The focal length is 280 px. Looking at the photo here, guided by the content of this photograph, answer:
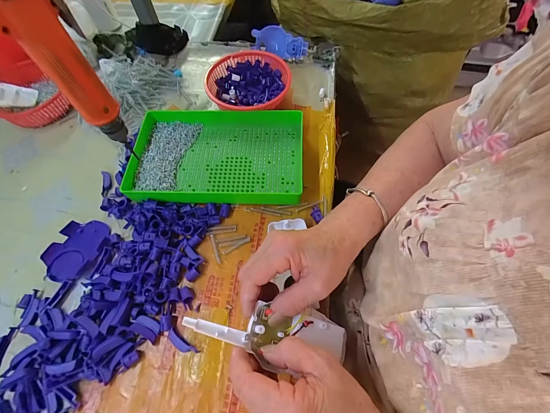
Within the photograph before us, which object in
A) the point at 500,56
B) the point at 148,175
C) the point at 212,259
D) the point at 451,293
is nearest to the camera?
the point at 451,293

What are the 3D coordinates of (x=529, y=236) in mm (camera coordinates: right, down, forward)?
(154, 18, 168)

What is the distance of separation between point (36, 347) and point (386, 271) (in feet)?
1.290

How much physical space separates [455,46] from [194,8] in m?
0.585

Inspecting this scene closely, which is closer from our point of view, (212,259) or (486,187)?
(486,187)

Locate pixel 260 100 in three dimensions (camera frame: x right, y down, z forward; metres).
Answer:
(-0.025, -0.176, 0.462)

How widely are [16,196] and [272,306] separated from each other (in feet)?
1.395

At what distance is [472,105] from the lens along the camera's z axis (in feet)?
0.855

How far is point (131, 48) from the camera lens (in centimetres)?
53.5

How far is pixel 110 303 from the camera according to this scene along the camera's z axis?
321 mm

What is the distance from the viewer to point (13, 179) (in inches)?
16.78

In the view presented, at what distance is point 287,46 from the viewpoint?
51.2cm

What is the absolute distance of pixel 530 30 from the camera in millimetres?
1255

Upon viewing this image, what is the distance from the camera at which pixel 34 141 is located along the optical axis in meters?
0.459

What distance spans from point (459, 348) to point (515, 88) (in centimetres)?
19.8

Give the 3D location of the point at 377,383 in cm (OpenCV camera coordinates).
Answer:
(10.0, 17.3, 27.1)

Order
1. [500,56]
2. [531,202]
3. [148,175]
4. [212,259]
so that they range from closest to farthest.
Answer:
[531,202]
[212,259]
[148,175]
[500,56]

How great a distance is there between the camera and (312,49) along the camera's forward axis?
20.57 inches

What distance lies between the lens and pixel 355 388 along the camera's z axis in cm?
21.6

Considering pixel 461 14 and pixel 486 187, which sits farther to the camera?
pixel 461 14

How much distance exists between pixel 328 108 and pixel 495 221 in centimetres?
34.0

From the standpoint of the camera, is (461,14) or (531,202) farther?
(461,14)

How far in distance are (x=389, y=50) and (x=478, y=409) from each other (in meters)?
0.580
